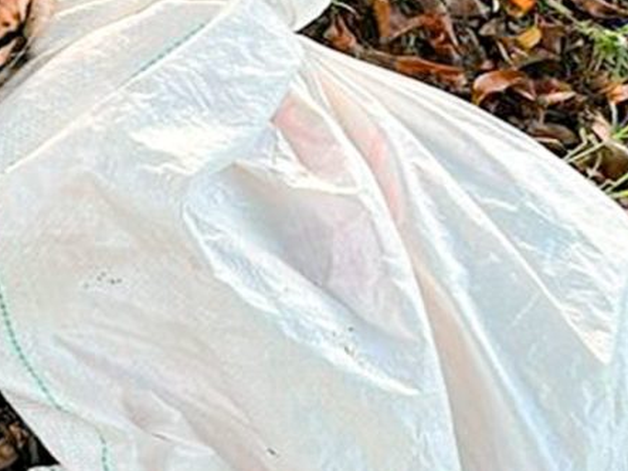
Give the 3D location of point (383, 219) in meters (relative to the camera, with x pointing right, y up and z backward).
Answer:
(0.09, 0.02, -2.52)

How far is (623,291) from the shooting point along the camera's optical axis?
2.64 meters

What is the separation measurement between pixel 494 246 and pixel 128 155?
22.5 inches

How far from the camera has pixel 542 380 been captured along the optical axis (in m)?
2.57

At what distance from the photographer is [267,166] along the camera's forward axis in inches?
98.3

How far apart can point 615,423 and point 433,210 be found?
0.39 meters

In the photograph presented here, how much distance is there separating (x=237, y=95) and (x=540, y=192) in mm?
505

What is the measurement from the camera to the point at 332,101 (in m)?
2.68

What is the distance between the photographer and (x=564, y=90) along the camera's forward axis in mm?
3544

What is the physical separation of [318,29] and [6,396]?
118 centimetres

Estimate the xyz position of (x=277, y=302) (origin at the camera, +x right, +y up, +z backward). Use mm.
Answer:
(-48, -88, -2400)

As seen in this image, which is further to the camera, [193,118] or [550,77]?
[550,77]

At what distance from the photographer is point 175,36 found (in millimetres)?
2457

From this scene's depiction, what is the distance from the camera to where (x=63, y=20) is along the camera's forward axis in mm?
2563

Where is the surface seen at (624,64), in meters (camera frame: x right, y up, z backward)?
(0.60, 0.33, -3.59)

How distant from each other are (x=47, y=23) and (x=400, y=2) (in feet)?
3.63

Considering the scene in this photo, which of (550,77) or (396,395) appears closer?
(396,395)

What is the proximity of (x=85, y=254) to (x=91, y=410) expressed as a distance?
8.4 inches

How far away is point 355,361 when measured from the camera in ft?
7.93

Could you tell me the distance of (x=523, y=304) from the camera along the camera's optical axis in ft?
8.47
